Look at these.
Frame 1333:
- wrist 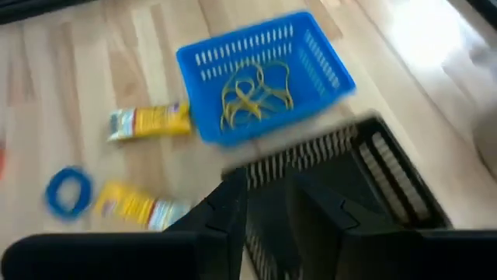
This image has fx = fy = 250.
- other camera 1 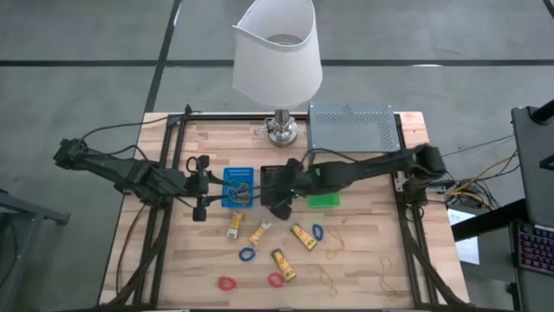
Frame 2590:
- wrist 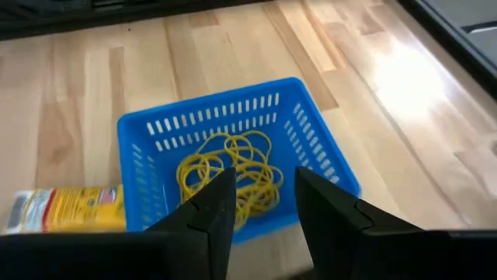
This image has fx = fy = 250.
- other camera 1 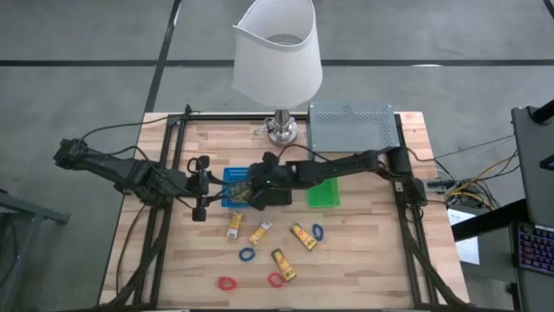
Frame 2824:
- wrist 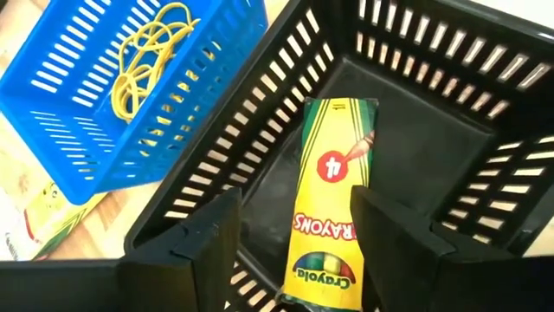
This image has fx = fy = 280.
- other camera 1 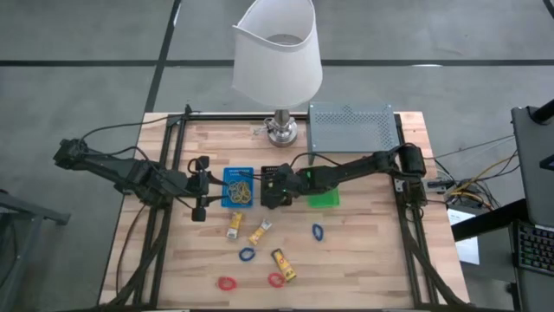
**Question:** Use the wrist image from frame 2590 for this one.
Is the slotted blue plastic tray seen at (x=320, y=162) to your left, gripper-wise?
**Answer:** no

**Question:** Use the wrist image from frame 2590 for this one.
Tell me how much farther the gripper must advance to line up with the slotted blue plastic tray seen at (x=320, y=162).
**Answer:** Something like 3.5 inches.

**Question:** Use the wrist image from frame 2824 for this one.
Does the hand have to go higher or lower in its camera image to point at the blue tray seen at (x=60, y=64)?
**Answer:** Shift up.

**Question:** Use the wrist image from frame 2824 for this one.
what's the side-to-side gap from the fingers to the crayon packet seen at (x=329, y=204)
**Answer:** Approximately 0.5 inches to the right.

